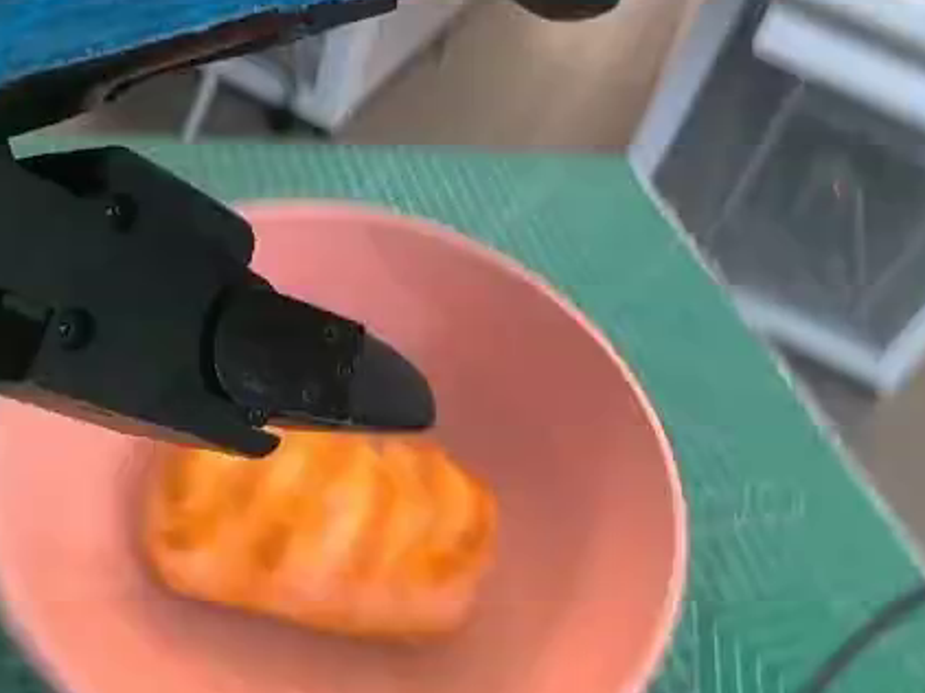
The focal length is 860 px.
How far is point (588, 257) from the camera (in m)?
0.497
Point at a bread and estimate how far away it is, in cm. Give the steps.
Pixel: (353, 534)
Endpoints: (146, 518), (491, 545)
Size in the image = √((491 − 146)² + (545 − 518)²) = 346 px
Physical size ≈ 10.8 cm
Depth = focal length × physical size / size in the image = 860 × 10.8 / 346 = 26.8 cm
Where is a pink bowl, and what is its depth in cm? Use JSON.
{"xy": [549, 417], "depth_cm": 31.7}
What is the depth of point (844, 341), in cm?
134.5
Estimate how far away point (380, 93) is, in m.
1.656
